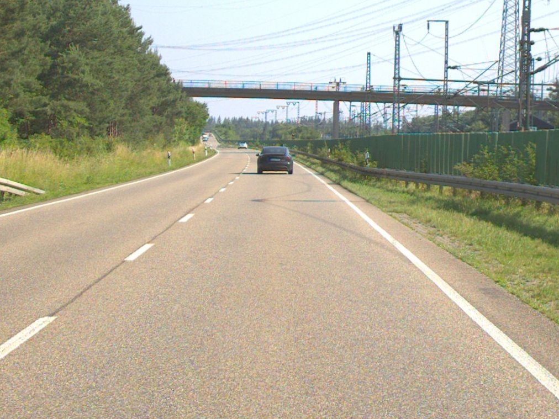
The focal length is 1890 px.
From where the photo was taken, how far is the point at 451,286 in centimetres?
2010

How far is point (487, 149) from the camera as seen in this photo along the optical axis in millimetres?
51879

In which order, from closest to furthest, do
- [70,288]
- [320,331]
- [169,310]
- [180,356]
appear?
[180,356], [320,331], [169,310], [70,288]

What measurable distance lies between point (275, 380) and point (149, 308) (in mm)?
5278

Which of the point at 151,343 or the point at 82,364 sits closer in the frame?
the point at 82,364

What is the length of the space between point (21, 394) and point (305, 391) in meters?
1.72

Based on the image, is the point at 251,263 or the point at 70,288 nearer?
the point at 70,288

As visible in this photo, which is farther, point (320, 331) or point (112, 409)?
point (320, 331)

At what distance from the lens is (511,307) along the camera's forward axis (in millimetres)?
17776

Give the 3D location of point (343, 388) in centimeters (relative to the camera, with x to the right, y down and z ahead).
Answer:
(40, 110, 1177)

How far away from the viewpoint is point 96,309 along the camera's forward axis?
1722 cm

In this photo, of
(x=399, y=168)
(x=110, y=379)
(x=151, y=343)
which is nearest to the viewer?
(x=110, y=379)

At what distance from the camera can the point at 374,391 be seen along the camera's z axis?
11.7 metres

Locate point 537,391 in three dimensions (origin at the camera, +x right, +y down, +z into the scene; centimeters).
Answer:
(160, 112, 1174)

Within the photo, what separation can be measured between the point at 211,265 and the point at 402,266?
236cm

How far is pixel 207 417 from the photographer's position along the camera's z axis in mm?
10556

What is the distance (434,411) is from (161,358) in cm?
304

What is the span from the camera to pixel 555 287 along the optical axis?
2034 cm

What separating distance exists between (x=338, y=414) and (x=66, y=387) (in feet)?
6.59

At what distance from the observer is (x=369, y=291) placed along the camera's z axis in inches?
767

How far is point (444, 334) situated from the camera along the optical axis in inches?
599

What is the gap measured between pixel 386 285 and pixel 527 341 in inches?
224

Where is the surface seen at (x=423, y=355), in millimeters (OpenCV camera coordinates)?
(1042, 1046, 13667)
